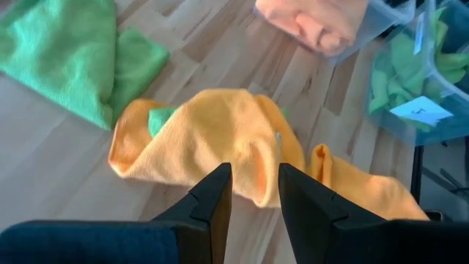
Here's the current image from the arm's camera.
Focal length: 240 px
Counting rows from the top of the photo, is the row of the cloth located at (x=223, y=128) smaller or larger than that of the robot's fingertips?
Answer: smaller
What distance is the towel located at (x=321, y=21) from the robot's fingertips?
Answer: 424 mm
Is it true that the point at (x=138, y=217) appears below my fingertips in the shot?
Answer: yes
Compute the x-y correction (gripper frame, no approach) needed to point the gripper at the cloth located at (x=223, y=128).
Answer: 27 mm left, 42 mm down
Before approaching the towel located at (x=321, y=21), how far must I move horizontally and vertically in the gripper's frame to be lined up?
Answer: 146 mm right, 102 mm up
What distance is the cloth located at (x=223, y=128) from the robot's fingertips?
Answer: 200 mm
